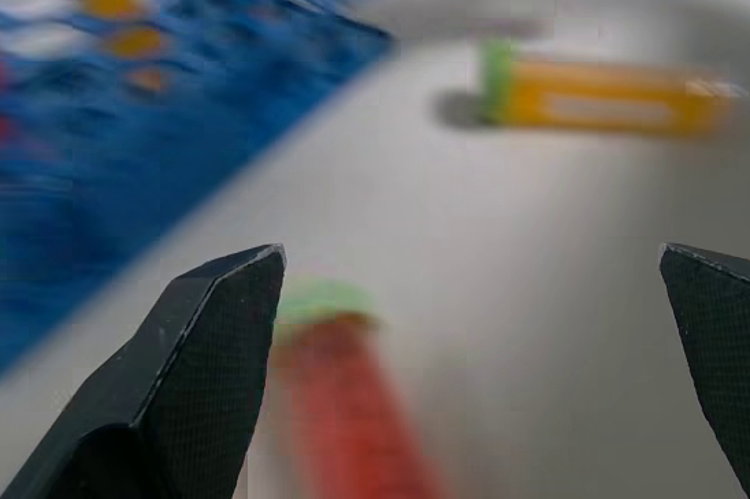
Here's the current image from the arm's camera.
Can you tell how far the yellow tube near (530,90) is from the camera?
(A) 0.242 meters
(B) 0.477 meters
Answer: (A) 0.242 meters
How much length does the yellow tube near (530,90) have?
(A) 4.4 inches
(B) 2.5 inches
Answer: (A) 4.4 inches
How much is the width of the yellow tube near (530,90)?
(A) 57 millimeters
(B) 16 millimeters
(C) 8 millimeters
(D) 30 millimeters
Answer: (D) 30 millimeters
